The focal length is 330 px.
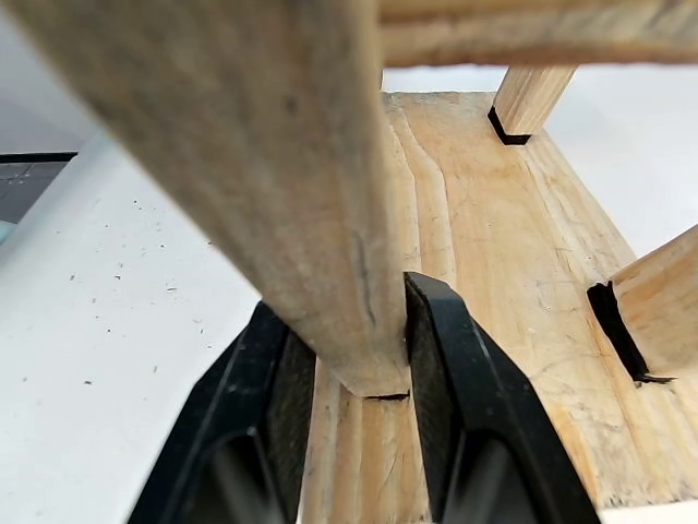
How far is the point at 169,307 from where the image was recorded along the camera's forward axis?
5.91 inches

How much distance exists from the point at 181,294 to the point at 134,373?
0.038 meters

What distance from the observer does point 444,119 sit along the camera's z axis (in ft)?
0.764

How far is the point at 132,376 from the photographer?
0.436ft

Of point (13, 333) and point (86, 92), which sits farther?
point (13, 333)

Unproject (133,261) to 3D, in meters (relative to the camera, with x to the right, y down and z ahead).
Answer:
(-0.112, -0.007, 0.168)

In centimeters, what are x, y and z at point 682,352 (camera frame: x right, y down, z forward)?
(10.5, 2.5, 10.4)

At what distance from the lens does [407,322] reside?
7.5cm

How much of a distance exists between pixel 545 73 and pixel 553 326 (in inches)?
5.62

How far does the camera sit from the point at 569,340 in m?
0.128

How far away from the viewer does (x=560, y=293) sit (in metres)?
0.141

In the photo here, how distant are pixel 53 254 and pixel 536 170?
0.896 ft

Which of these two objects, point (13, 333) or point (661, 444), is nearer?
point (661, 444)

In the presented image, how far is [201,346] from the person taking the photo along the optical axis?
5.40 inches

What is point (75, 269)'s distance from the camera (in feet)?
0.546

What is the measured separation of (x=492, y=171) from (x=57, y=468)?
242 mm

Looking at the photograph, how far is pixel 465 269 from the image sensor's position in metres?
0.149

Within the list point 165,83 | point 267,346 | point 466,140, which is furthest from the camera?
point 466,140

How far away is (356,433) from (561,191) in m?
0.171

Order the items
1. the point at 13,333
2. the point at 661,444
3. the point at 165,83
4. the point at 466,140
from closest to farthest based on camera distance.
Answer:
the point at 165,83 < the point at 661,444 < the point at 13,333 < the point at 466,140

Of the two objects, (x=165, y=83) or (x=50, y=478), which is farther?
(x=50, y=478)

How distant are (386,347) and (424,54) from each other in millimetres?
57

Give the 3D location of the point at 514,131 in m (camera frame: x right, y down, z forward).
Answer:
(0.100, -0.090, 0.208)
